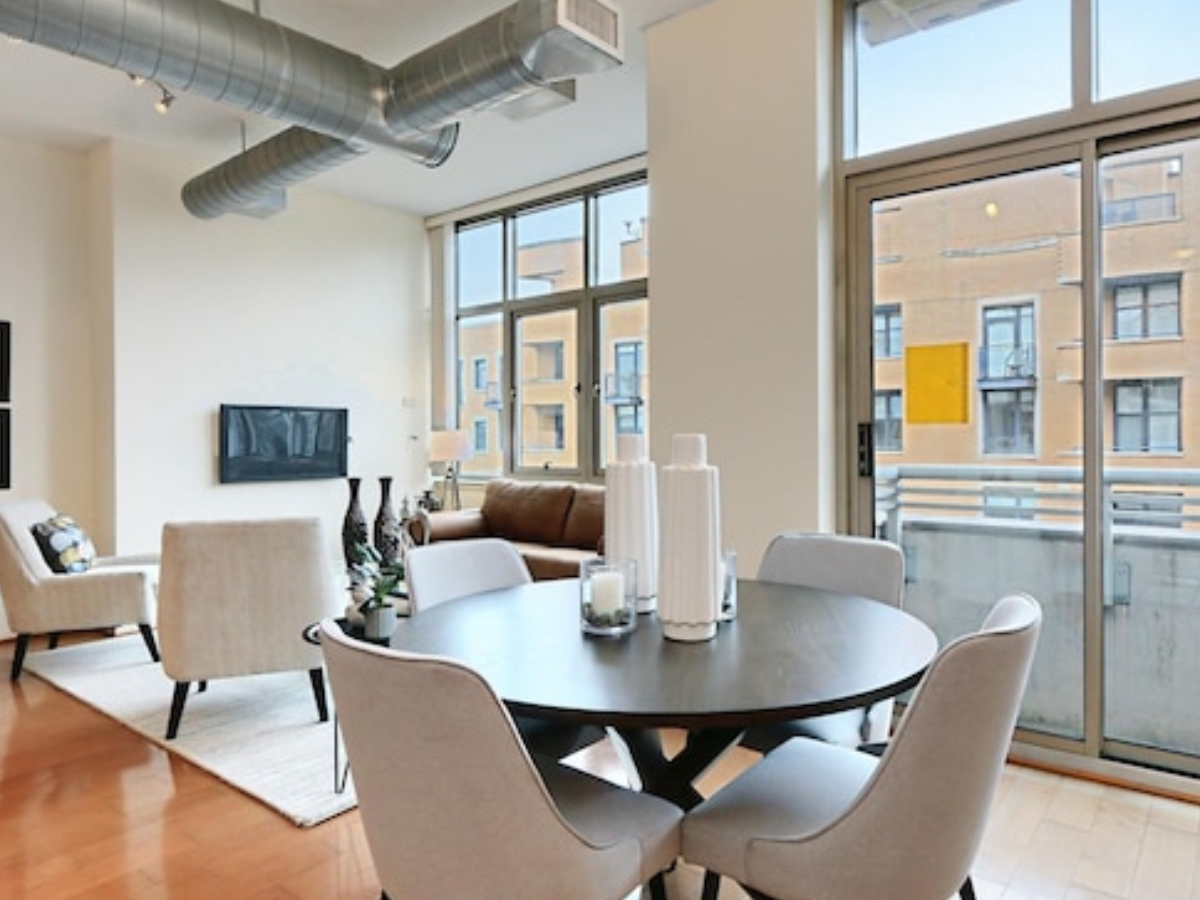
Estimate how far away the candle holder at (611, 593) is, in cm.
178.9
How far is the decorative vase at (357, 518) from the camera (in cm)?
343.8
